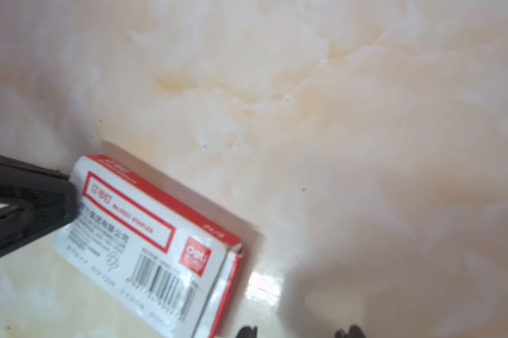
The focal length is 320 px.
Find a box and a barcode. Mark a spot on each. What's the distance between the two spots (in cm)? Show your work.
Box: at (162, 258), depth ≈ 11.0 cm
Barcode: at (165, 287), depth ≈ 11.0 cm
Difference across the image ≈ 1.0 cm
Depth difference = 11.0 - 11.0 = 0.0 cm
Distance = √(difference across the image² + depth difference²) = √(1.0² + 0.0²) = 1.0 cm
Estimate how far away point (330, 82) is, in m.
0.103
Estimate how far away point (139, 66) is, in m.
0.124
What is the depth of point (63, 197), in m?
0.116
